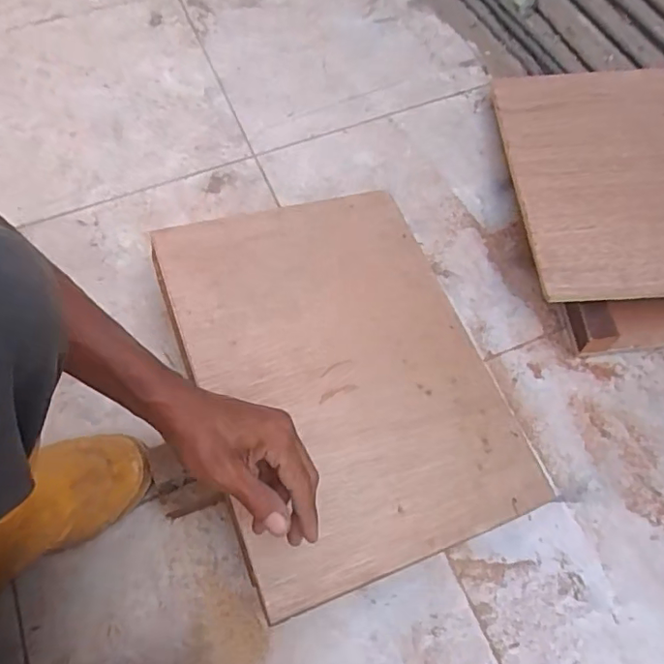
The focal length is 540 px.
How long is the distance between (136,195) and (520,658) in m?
0.698

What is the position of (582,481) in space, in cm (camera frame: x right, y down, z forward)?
(26.7, 16.0, 58.1)

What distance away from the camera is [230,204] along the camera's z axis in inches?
29.11

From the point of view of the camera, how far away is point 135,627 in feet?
1.678

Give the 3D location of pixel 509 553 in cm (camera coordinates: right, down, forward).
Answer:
(17.9, 22.3, 54.8)

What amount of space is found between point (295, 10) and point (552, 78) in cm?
43.7

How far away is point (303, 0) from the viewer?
965 millimetres

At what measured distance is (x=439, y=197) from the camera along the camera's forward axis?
74.0cm

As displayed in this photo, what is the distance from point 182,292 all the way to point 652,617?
22.12 inches

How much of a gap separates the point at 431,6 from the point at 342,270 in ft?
2.018

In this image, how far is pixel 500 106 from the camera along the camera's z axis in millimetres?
776

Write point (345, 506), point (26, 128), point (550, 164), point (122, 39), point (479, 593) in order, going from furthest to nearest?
point (122, 39) > point (26, 128) > point (550, 164) > point (479, 593) > point (345, 506)

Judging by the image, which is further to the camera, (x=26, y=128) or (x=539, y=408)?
(x=26, y=128)

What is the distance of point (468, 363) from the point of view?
0.577m

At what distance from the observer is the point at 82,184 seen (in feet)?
2.490

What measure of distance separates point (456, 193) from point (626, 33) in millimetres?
467

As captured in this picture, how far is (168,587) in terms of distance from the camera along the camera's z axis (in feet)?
1.728

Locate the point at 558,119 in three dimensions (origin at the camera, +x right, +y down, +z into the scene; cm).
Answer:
(30.7, -28.7, 73.5)

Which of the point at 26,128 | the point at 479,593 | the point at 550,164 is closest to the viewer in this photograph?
the point at 479,593

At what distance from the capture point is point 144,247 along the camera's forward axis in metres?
0.705

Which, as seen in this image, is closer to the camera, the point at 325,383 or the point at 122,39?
the point at 325,383

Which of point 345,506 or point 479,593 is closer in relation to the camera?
point 345,506

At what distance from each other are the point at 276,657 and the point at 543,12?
998 mm
